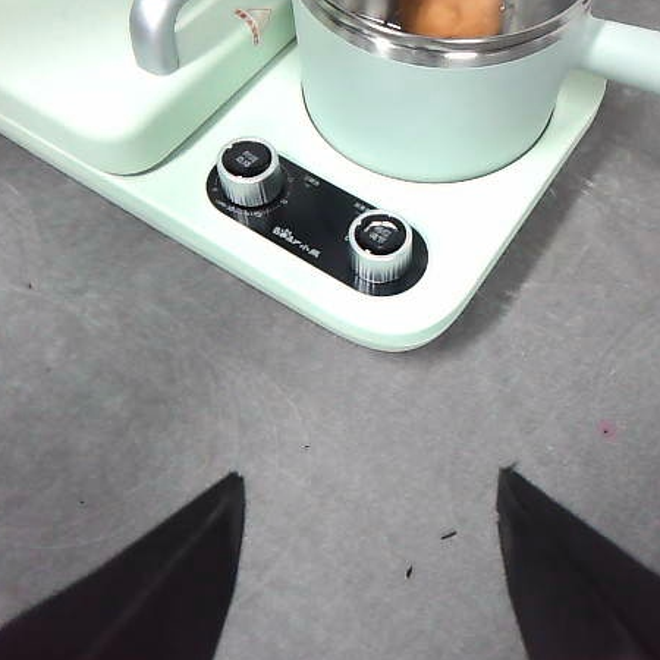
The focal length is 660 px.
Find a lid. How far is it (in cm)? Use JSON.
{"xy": [46, 55], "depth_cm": 36.4}
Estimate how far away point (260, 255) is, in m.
0.347
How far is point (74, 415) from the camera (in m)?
0.361
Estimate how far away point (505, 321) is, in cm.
39.4
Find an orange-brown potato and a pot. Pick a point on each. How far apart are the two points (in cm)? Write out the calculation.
Orange-brown potato: pixel (434, 11), depth ≈ 33.0 cm
Pot: pixel (414, 106), depth ≈ 32.4 cm
Offset in the image plane ≈ 5.0 cm
Depth offset = 33.0 - 32.4 = 0.6 cm
Total distance = sqrt(offset in the image plane^2 + depth offset^2) = sqrt(5.0^2 + 0.6^2) = 5.0 cm
